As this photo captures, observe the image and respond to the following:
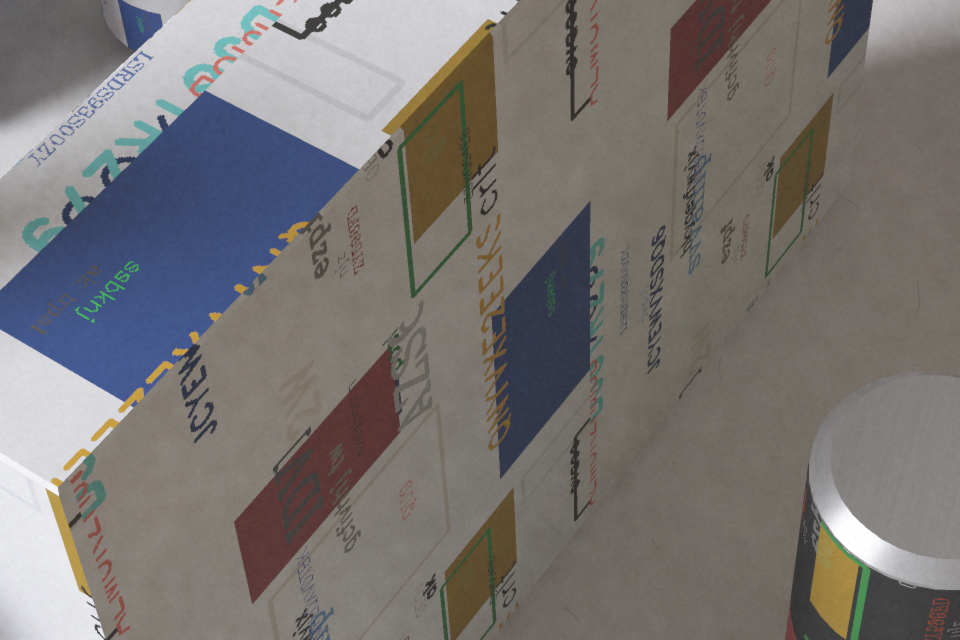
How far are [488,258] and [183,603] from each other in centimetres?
10.1

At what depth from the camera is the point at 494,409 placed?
1.742 feet

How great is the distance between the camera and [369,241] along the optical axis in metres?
0.438

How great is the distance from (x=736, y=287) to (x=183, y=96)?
24.7 centimetres

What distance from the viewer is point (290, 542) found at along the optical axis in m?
0.469

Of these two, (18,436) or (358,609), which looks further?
(358,609)

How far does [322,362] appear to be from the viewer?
444 mm

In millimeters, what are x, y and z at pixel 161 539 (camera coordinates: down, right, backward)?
(40, -57, -420)

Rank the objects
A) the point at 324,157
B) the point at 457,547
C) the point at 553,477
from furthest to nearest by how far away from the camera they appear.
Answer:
the point at 553,477
the point at 457,547
the point at 324,157

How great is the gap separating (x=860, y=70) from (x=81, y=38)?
252 millimetres

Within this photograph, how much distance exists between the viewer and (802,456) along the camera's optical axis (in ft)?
2.083

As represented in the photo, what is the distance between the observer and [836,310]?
0.665 metres

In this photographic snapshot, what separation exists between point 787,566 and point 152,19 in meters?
0.259

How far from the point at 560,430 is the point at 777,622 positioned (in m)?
0.082

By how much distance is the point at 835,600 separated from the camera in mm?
482

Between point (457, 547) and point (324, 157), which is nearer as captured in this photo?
point (324, 157)

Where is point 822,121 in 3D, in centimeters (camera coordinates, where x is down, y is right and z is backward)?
(-5.5, 9.5, -64.4)

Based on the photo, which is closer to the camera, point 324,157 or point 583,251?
point 324,157

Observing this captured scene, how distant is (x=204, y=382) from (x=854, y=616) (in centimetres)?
15.3

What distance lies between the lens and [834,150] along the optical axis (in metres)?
0.666

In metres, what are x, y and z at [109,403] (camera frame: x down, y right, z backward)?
(0.014, -0.062, -0.393)

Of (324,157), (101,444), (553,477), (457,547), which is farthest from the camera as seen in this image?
(553,477)

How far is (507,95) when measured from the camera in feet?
1.512
